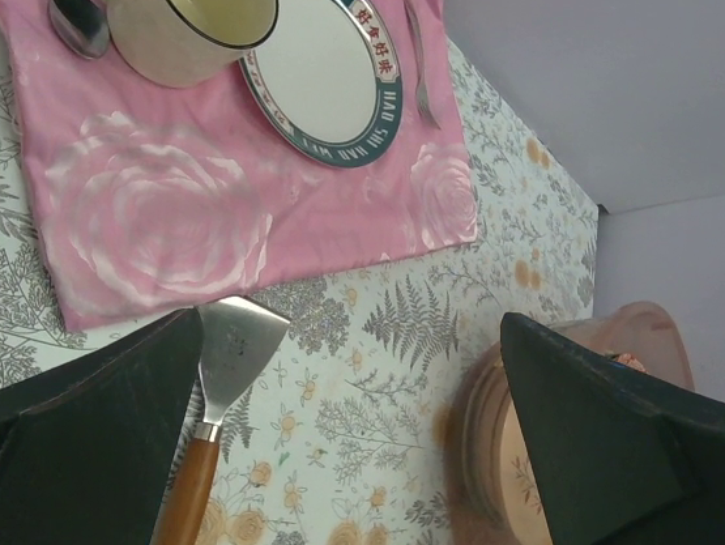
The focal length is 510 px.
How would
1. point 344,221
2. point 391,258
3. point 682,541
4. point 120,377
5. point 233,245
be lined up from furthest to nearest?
1. point 391,258
2. point 344,221
3. point 233,245
4. point 120,377
5. point 682,541

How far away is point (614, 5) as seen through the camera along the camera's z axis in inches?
23.17

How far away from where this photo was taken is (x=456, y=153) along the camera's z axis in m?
0.61

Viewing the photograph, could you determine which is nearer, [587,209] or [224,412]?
[224,412]

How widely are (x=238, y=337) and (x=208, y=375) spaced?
0.04 meters

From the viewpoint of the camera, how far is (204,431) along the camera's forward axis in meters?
0.35

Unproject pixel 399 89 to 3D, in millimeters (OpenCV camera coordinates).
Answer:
(38, -190, 527)

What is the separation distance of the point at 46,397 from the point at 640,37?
735 millimetres

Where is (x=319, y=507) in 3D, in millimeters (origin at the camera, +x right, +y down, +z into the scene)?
(-37, 199, 436)

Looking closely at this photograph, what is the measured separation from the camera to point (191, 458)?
0.34 m

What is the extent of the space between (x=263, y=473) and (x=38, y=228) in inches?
9.41

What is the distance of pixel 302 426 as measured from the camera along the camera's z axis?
0.43 metres

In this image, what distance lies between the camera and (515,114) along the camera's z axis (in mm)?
755

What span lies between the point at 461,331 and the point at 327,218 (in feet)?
0.79

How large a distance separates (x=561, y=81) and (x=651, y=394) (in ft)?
2.37

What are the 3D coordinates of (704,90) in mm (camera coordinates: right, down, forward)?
(454, -241, 673)

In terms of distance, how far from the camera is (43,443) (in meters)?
0.07

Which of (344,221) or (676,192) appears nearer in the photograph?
(344,221)

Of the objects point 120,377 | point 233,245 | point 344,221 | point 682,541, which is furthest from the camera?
point 344,221

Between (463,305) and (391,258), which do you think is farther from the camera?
(463,305)

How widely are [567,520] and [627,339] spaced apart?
665 millimetres

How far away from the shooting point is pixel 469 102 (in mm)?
668

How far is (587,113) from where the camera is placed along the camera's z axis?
2.482 feet
